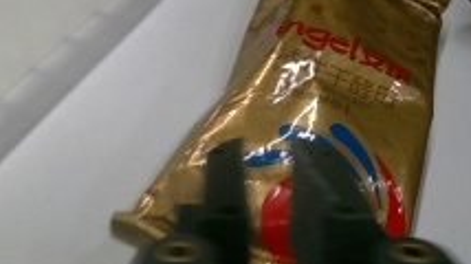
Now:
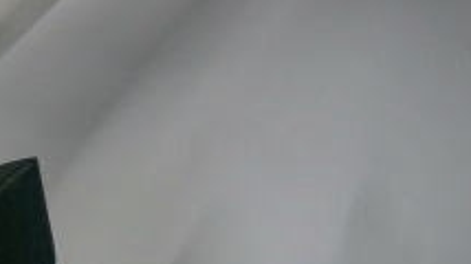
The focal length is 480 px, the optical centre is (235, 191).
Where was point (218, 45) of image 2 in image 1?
hidden
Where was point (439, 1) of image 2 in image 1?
[443, 84]
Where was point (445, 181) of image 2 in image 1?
[458, 243]
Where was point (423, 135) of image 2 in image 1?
[438, 202]
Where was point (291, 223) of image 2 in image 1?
out of view
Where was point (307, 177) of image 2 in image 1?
hidden
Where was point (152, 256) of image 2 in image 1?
out of view
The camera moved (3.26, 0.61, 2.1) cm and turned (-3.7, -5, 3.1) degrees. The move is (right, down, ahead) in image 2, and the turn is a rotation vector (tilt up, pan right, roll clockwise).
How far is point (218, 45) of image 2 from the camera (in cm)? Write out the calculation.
Same point in image 1: hidden, so can't triangulate
Estimated depth ≈ 18.8 cm
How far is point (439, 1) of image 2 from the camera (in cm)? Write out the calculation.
Same point in image 1: (443, 84)
Lens distortion: small
With the camera's turn undone = (443, 84) rotated by (3.7, 5, -3.1) degrees = (492, 32)
Shift in x = 492 - 439 = 53 px
Pixels from centre = 492 - 235 = 257 px
Depth = (focal length * move right - pixels from centre * move ahead) / shift = (480 * 3.26 - 257 * 2.1) / 53 = (1564.8 - 539.7) / 53 = 1025.1 / 53 = 19.3 cm
